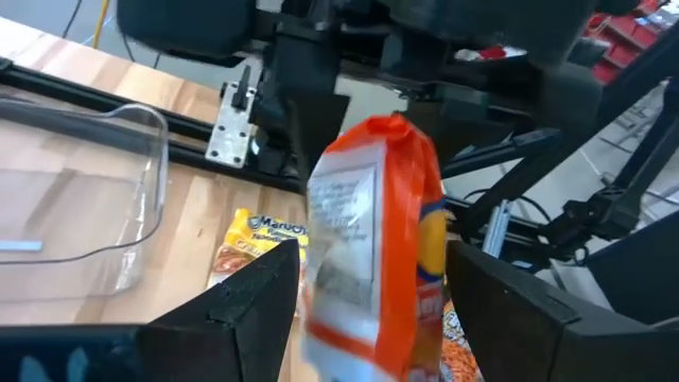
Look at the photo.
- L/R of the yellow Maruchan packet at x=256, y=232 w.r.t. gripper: left
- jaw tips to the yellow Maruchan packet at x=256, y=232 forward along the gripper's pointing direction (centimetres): 26.0
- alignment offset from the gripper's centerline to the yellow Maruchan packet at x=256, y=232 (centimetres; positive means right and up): (-11.0, -12.1)
